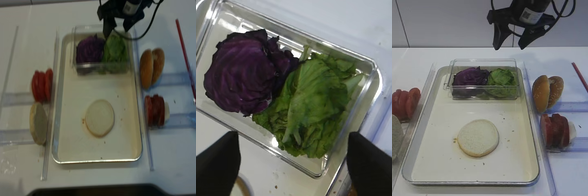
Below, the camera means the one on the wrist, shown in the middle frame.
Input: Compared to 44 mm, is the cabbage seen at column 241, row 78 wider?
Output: yes
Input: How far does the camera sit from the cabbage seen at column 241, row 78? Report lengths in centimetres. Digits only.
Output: 22.6
